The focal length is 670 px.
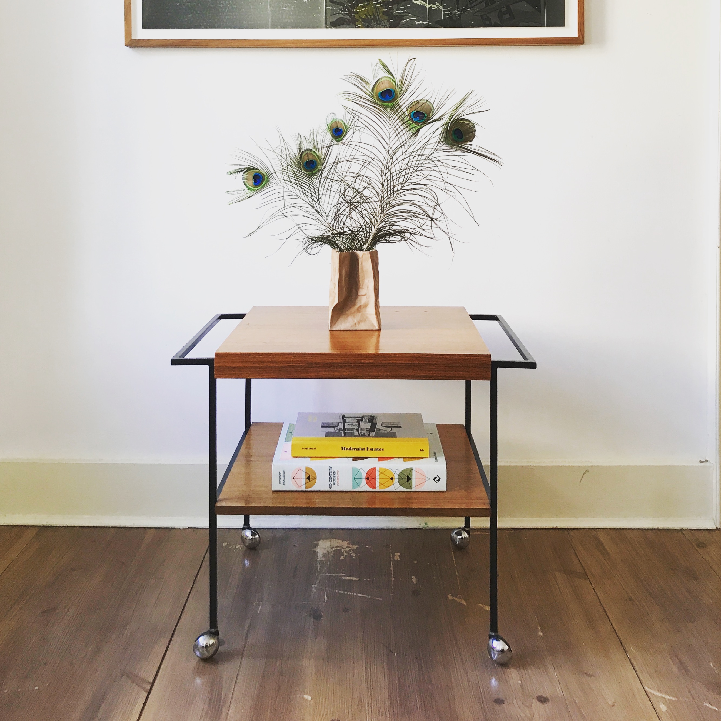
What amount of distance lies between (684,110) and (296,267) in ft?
3.68

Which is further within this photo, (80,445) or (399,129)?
(80,445)

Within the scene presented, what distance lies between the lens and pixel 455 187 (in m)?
1.82

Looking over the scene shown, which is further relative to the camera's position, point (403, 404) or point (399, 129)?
point (403, 404)

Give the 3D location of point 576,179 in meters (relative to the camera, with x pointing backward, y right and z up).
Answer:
(-1.82, 0.58, 0.49)

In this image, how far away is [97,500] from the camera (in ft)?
6.44

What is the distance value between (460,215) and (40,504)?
4.81 ft

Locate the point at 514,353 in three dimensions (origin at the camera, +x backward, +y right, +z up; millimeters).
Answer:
(-1915, 440, 20)

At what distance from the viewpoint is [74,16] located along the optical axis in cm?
177

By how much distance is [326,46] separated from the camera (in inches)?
69.1

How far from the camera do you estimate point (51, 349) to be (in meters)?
1.92

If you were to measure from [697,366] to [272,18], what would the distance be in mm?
1501

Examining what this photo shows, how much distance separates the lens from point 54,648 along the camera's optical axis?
4.62 feet

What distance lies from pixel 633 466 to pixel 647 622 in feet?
1.78

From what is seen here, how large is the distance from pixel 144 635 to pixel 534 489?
111cm

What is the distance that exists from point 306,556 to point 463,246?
94 cm

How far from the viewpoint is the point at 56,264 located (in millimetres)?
1877

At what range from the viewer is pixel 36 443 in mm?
1968

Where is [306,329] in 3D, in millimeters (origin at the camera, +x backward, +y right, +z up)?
(-1471, -118, 68)

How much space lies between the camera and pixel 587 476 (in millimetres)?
1940
